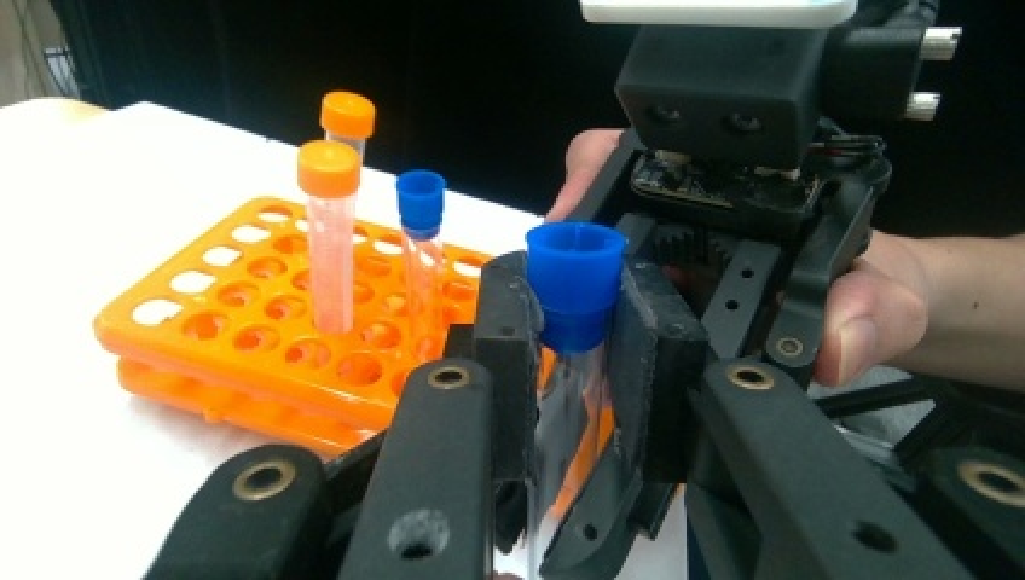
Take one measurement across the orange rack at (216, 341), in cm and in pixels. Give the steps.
Actual size: about 12.3 cm
Opposite edges: (141, 280), (411, 356)
Size in the image = sqrt((411 - 141)^2 + (356 - 280)^2) = 280 px
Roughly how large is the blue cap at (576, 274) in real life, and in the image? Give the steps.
Actual size: about 2.6 cm
Opposite edges: (576, 223), (576, 351)
Size in the image = 351 - 223 = 128 px
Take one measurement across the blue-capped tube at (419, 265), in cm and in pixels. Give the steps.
Actual size: about 1.4 cm
Opposite edges: (404, 265), (443, 265)
Size in the image = 443 - 404 = 39 px
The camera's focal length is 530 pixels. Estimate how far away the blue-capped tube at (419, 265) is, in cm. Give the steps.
Distance from the camera = focal length * actual size / size in the image = 530 * 1.4 / 39 = 19.0 cm
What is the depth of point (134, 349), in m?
0.206
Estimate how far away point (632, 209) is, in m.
0.155
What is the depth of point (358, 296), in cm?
25.6
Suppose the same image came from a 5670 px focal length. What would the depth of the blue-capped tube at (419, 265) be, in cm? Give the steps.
Distance from the camera = focal length * actual size / size in the image = 5670 * 1.4 / 39 = 203.5 cm
